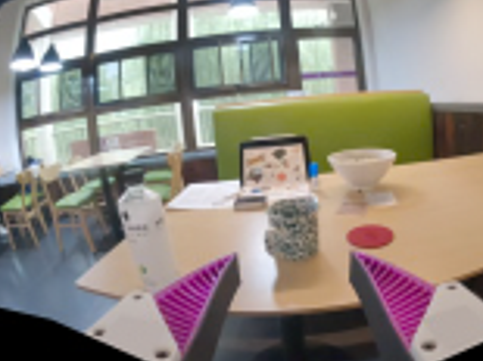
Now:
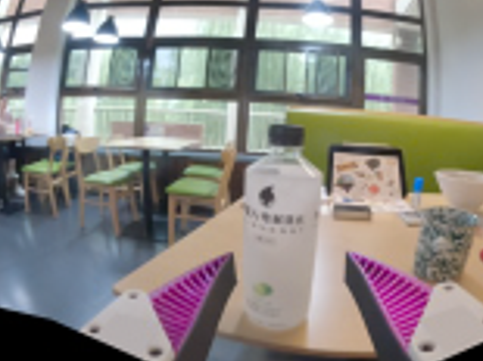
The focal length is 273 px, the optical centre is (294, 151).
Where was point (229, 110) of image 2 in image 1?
[176, 110]
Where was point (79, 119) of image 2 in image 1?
[40, 147]
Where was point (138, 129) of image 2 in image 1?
[94, 146]
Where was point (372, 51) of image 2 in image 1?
[303, 31]
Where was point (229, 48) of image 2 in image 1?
[165, 52]
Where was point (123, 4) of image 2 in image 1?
[62, 28]
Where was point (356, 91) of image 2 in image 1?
[292, 73]
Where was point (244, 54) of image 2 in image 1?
[180, 55]
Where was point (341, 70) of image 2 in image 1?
[274, 55]
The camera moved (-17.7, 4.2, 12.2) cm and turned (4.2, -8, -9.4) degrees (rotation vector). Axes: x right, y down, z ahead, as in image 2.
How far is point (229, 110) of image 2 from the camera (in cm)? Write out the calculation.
Same point in image 1: (176, 110)
Lens distortion: too large to triangulate
Depth ~ 321.9 cm
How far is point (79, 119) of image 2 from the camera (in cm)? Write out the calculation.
Same point in image 1: (40, 147)
Lens distortion: too large to triangulate
Depth ~ 281.1 cm
